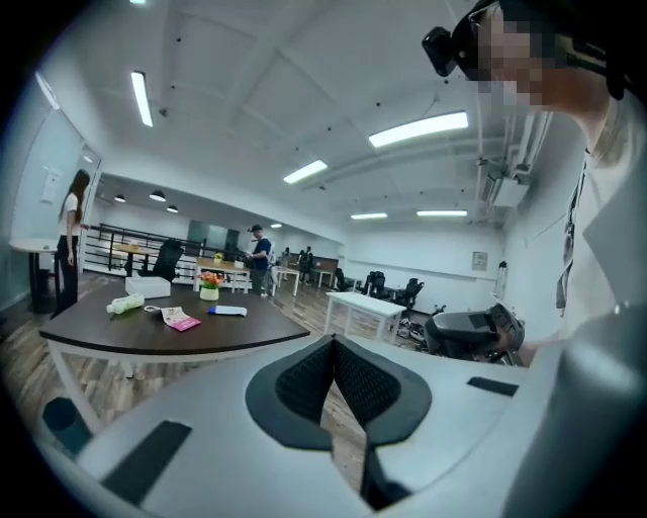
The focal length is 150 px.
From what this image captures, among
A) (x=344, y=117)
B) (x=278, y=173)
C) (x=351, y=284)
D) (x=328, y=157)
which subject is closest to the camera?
(x=344, y=117)

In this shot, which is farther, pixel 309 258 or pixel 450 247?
pixel 309 258

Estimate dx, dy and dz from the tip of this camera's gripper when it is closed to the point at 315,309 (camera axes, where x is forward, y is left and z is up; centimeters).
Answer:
(366.9, 38.9, -121.9)

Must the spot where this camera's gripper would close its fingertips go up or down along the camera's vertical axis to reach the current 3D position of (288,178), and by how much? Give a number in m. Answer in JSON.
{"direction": "up", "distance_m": 1.948}

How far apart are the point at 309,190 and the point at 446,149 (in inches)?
167.91

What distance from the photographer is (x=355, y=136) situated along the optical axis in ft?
8.56

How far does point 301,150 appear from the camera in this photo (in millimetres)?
3284

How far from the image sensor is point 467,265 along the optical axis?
383.0 centimetres

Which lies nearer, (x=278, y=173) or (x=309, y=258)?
(x=278, y=173)

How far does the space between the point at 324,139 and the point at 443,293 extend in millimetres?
5521

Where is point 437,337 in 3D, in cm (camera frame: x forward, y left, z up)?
(12.8, -10.9, -8.0)

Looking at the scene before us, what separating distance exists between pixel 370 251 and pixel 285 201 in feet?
12.24

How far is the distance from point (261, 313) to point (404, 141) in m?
3.56

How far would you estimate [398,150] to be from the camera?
2582 mm

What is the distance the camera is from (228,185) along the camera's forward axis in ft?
11.31

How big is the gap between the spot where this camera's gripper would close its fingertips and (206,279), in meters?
1.19

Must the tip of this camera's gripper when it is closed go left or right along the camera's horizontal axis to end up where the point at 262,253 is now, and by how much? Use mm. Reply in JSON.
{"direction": "left", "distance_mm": 1333}

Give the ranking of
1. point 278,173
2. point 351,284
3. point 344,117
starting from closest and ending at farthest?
point 344,117 < point 278,173 < point 351,284

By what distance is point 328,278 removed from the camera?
282.15 inches

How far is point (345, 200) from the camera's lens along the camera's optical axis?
17.861ft

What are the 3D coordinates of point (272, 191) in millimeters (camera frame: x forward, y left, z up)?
(4407, 1836, 2126)

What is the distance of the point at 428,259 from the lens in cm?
466.0

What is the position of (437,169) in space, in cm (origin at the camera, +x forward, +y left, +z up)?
(270.4, -235.6, 199.7)

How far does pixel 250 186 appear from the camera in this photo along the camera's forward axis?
3.88 meters

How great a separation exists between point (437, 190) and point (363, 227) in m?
3.35

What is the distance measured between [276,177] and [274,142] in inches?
53.96

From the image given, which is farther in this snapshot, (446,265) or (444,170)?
(446,265)
